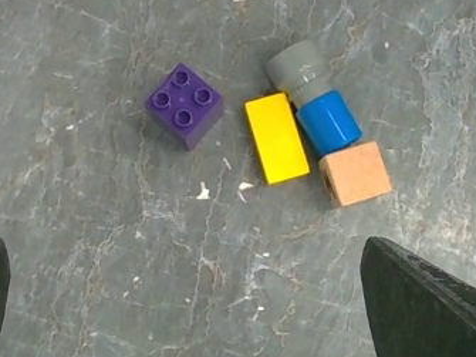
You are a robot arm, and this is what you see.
| the tan wooden block seen at column 355, row 177 width across (centimeters) | 3.3 |
| 3D dist the purple brick seen at column 184, row 104 to the yellow block seen at column 272, row 118 (centimeters) | 5.5 |
